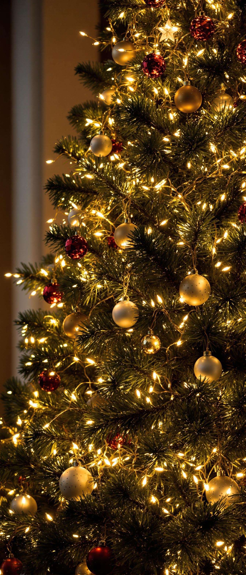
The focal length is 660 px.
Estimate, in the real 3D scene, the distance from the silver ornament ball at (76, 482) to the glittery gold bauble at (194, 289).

Just about 1.5 feet.

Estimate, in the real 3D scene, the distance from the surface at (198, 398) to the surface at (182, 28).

Just about 3.0 feet.

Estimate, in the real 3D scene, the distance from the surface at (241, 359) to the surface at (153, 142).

Just about 1.6 feet.

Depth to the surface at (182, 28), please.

Maybe 5.2 feet.

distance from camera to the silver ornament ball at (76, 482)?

The depth is 4.4 feet.

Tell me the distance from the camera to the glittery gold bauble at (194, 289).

The depth is 4.2 feet.

